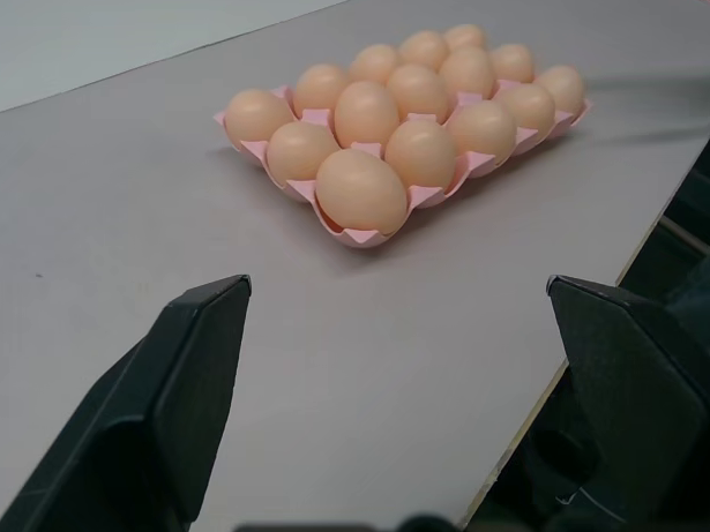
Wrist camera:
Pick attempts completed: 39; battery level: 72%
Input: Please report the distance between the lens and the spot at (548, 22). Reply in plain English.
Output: About 50 cm.
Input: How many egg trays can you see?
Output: There is one egg tray.
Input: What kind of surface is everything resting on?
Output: A plain grey tabletop
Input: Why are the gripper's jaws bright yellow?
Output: The gripper's jaws are actually black, not bright yellow.
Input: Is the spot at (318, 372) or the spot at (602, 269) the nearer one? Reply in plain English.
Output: Should be the spot at (318, 372).
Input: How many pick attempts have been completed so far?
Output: 39 pick attempts have been completed.
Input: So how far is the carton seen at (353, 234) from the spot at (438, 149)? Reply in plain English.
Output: Estimated: 6 cm.
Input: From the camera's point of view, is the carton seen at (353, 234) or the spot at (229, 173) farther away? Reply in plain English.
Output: Probably the spot at (229, 173).
